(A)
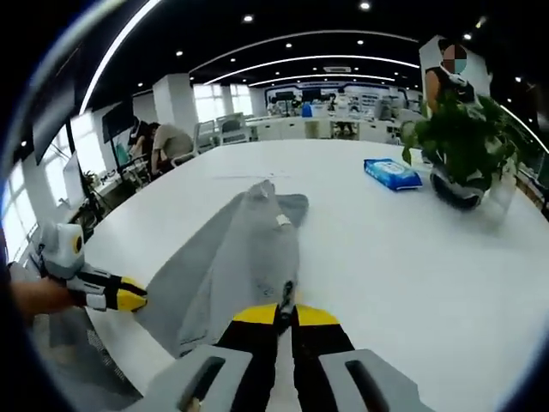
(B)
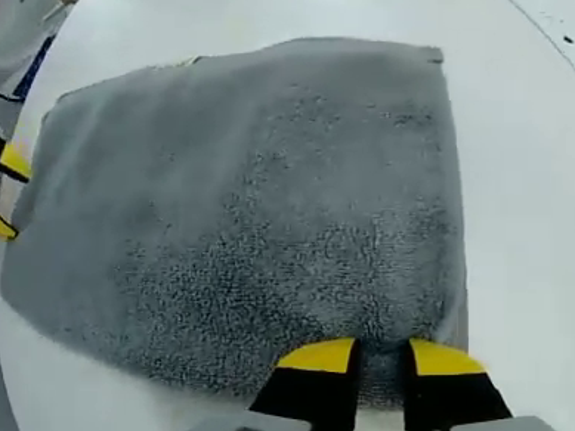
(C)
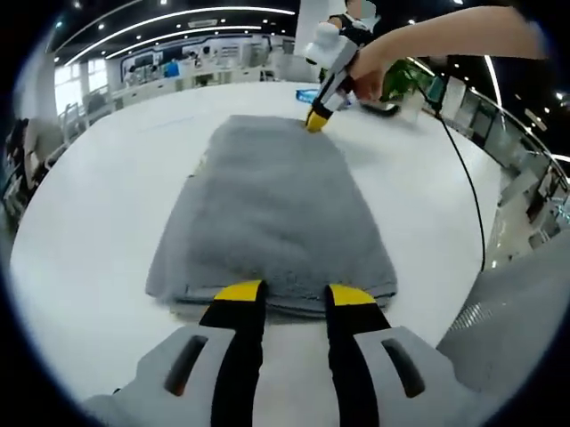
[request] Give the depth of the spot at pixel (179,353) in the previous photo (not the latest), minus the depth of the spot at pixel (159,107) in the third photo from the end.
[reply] -275 cm
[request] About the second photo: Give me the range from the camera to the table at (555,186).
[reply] 12 cm
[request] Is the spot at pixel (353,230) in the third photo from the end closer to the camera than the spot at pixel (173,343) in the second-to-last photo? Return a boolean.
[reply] False
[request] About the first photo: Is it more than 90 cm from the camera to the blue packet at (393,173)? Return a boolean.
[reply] False
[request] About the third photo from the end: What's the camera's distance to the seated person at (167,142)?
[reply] 166 cm
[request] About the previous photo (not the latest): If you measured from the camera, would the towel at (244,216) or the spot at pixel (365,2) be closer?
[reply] The towel at (244,216)
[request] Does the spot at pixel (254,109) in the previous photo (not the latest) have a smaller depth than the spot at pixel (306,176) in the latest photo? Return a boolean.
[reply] True
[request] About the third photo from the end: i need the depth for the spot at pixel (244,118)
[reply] 247 cm
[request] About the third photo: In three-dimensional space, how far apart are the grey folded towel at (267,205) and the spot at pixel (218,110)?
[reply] 41 cm
